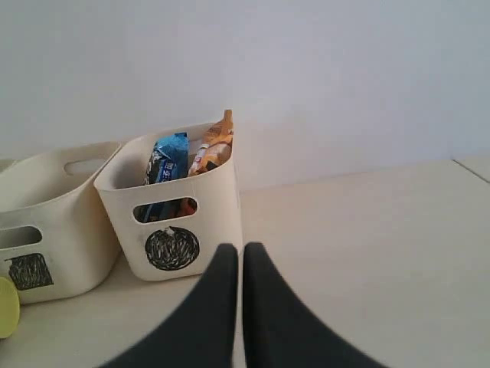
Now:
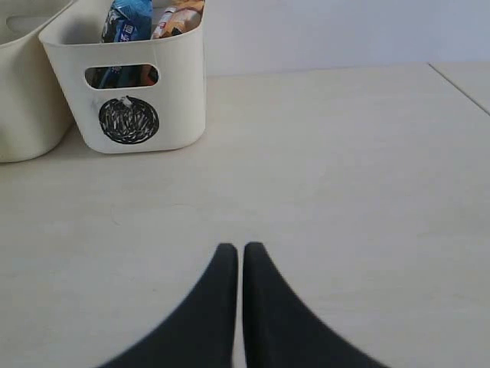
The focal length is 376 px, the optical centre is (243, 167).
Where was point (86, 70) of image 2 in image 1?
[134, 209]
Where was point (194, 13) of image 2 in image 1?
[225, 145]
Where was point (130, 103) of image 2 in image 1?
[173, 232]
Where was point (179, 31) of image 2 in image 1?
[213, 164]
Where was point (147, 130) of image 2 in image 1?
[189, 255]
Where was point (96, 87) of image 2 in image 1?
[143, 220]
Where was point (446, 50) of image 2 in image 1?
[467, 145]
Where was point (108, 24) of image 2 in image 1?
[151, 163]
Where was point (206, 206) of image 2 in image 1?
hidden
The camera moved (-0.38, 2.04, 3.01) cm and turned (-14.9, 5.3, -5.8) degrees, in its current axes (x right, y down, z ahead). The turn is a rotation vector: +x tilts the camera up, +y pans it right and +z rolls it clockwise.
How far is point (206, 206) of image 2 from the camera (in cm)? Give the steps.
In image 1: hidden, so can't triangulate
Estimated depth: about 39.4 cm
